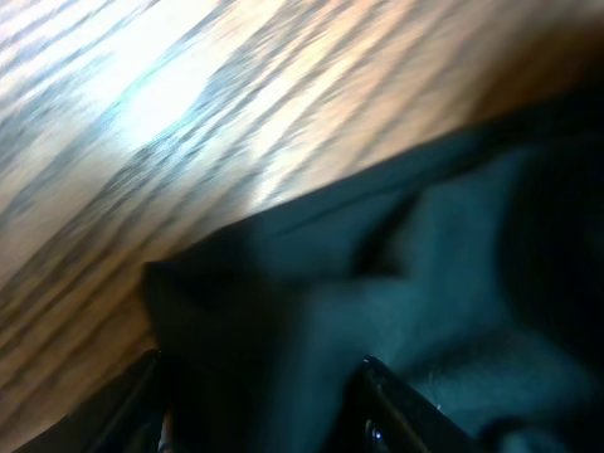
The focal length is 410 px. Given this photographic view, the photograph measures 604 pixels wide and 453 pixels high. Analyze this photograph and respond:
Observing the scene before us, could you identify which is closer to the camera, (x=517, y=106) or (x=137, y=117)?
(x=137, y=117)

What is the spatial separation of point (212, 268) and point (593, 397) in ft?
0.430

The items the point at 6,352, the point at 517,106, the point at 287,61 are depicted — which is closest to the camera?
the point at 6,352

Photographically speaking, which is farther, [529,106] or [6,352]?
[529,106]

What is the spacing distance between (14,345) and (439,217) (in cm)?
11.5

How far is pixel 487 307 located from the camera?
13.2cm

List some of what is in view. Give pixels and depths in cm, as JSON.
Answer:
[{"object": "dark cloth", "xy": [425, 290], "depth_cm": 11.9}]

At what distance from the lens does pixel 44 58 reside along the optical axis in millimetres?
87

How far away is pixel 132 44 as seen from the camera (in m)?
0.094

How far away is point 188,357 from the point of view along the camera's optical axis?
0.310 feet

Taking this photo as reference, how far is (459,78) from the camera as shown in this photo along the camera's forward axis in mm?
129

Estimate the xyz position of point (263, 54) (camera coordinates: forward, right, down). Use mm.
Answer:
(106, -10, -45)

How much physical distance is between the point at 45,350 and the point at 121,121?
2.25 inches

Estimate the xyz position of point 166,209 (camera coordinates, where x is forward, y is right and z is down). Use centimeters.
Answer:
(9.9, -3.4, -0.4)

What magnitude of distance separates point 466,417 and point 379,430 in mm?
64

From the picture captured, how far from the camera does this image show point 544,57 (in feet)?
0.462

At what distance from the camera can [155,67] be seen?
0.317 feet

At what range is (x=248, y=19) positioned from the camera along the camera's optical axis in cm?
10.5
